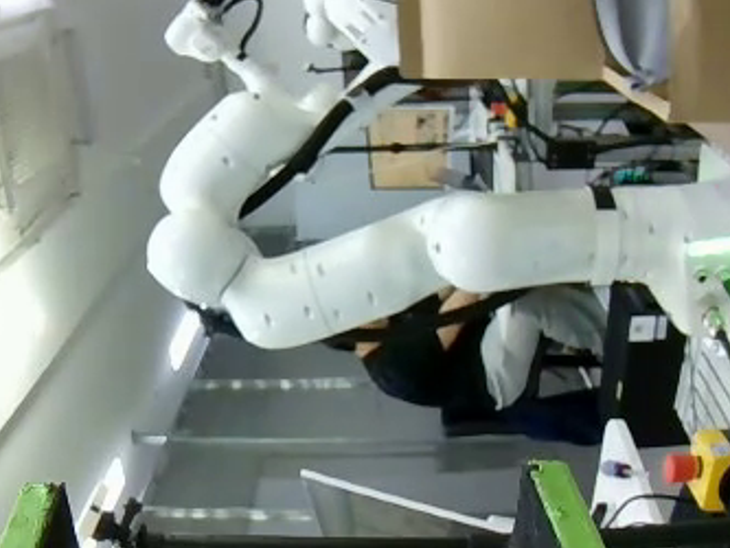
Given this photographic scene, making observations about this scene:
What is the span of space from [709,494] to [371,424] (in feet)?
11.752

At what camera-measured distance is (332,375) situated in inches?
190.23

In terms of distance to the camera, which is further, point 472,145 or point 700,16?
point 472,145

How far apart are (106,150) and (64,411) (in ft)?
4.411

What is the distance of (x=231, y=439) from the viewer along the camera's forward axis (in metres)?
4.261

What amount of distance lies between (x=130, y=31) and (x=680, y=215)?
389.2cm

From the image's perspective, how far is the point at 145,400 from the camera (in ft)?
13.572

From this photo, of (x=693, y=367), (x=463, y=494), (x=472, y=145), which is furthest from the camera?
(x=463, y=494)

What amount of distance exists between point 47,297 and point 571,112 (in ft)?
7.019

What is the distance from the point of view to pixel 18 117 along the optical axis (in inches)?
112.18

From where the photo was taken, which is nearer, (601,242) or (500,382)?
(601,242)

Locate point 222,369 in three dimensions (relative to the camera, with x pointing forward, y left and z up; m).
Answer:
(4.861, 0.874, -0.591)

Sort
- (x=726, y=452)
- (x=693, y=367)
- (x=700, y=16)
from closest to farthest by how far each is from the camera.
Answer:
(x=700, y=16), (x=726, y=452), (x=693, y=367)

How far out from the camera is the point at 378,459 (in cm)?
414.6

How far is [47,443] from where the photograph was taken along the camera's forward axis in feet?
9.962

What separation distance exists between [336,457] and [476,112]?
200.0 centimetres

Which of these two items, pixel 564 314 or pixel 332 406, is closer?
pixel 564 314

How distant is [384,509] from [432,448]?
3367 mm

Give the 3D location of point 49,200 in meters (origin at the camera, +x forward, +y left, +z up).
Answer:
(3.114, 1.295, 0.310)

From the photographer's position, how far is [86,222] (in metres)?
3.536

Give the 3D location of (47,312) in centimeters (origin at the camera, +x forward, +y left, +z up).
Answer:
(307.7, 129.0, -15.6)

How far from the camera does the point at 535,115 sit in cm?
240.0

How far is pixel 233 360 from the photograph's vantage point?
4927mm
